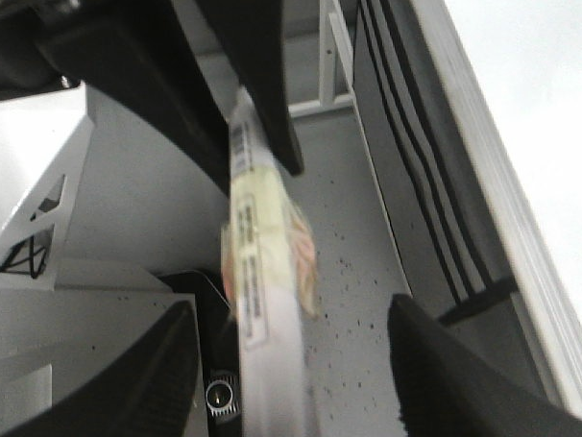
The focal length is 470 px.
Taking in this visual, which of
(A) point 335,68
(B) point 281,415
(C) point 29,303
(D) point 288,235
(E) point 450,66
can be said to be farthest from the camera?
(A) point 335,68

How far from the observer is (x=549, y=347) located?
0.770ft

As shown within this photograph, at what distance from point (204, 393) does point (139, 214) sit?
499 mm

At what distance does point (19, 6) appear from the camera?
0.102 meters

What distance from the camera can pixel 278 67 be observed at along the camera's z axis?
0.119 metres

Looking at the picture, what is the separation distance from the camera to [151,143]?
123.2cm

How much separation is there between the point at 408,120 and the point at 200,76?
14.48 inches

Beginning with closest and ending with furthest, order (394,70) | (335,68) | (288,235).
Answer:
(288,235) → (394,70) → (335,68)

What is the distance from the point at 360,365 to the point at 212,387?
0.332 metres

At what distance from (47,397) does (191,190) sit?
2.386ft

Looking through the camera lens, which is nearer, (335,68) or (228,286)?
(228,286)

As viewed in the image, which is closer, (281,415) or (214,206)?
(281,415)

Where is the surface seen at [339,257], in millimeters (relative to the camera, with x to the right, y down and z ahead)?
(114, 92, 1105)

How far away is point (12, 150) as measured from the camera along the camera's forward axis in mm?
413

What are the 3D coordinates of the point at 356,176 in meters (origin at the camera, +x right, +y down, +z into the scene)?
(0.164, -0.106, 1.171)

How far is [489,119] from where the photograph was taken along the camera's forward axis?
0.269m

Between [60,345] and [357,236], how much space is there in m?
0.718

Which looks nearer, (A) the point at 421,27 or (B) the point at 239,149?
(B) the point at 239,149

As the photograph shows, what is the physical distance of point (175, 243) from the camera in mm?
1140

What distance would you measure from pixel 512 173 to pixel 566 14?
0.273 ft

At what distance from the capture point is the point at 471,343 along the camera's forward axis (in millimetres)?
499

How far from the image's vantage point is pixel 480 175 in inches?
10.48

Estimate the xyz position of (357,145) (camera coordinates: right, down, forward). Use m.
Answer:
(0.171, -0.187, 1.199)
